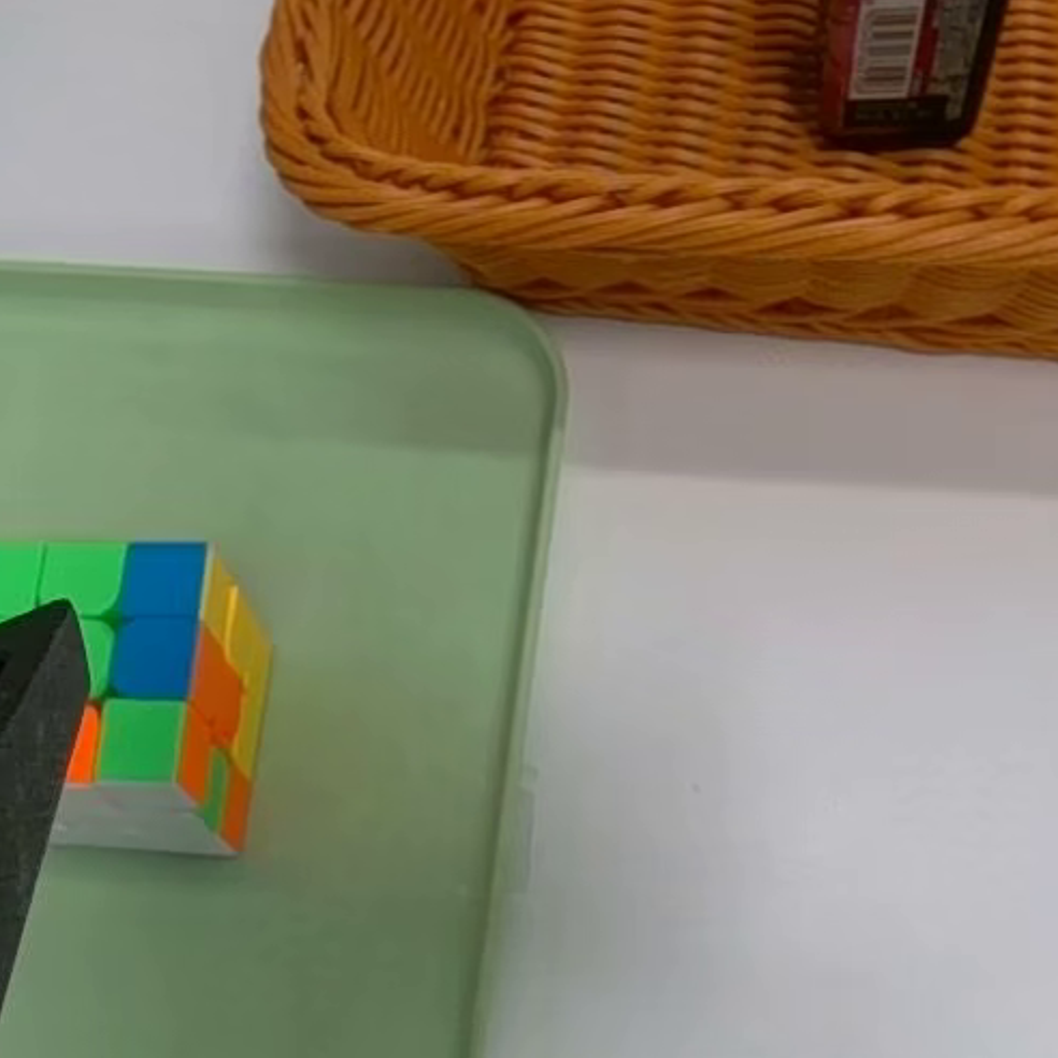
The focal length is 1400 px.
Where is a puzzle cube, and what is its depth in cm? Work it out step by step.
Position in the image: (179, 646)
Opposite edges: (112, 542), (112, 846)
Size in the image = 846 - 542 = 304 px
True size ≈ 7.0 cm
Distance = focal length · true size / size in the image = 1400 · 7.0 / 304 = 32.2 cm
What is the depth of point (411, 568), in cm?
36.2
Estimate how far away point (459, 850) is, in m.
0.334
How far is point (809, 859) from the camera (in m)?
0.327
